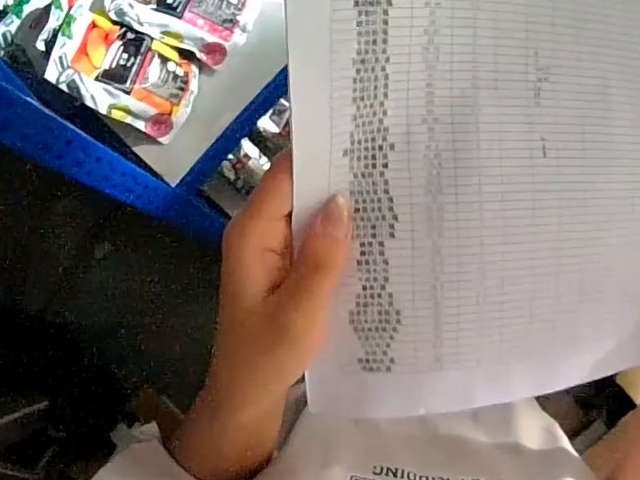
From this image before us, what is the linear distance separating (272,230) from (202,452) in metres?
0.157

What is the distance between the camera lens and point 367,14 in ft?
0.560

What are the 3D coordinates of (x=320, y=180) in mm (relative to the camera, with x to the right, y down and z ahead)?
(0, -23, 200)

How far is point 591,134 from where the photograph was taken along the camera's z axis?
0.200 meters

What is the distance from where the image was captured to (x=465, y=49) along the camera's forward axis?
0.629 feet

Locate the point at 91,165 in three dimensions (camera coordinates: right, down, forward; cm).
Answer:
(-25.4, -8.4, 51.8)

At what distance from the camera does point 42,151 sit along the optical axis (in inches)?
17.99

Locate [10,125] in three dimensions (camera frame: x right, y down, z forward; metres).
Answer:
(-0.297, -0.111, 0.411)

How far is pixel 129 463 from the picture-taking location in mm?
283

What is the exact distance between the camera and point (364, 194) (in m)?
0.209

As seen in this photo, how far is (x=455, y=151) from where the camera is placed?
0.202 metres

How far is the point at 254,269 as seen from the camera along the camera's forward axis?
20.0cm

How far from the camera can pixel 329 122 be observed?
18.8 centimetres
